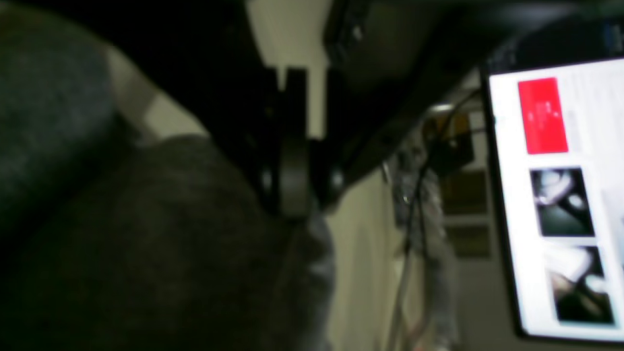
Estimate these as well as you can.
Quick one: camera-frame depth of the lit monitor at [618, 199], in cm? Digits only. 51.7
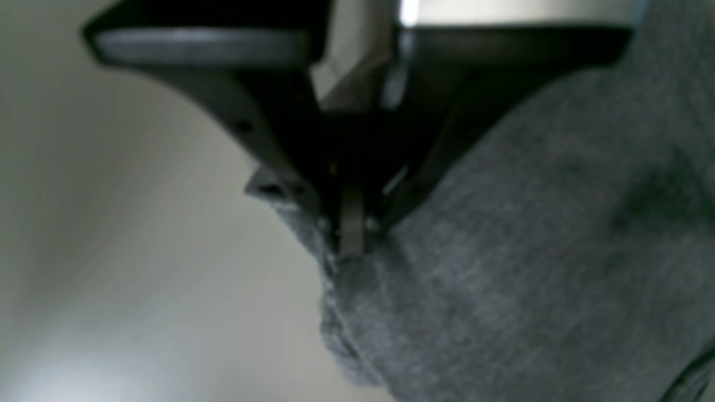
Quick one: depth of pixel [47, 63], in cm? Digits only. 9.9
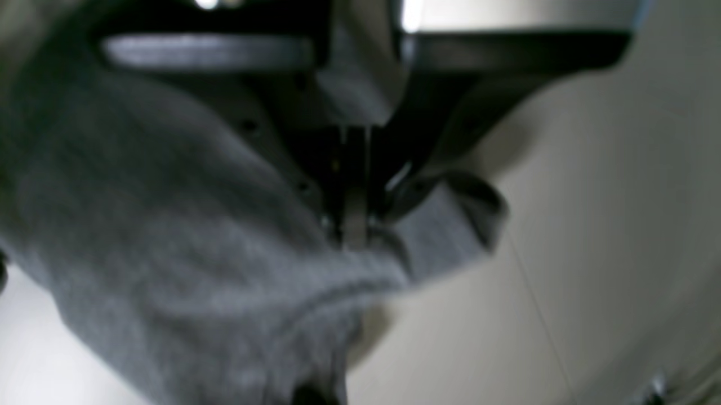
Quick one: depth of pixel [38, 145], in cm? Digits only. 15.2
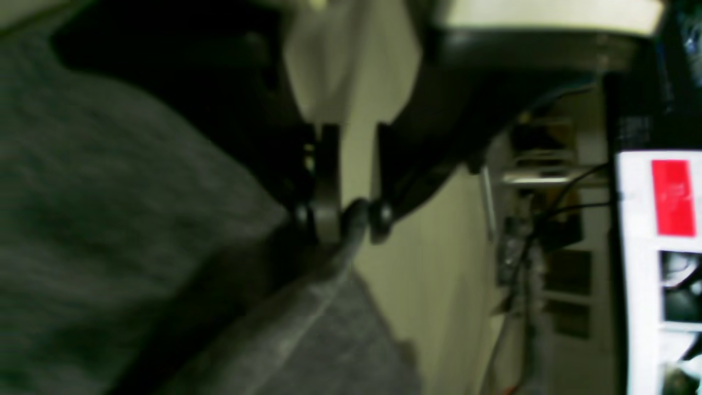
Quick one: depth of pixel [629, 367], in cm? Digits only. 39.3
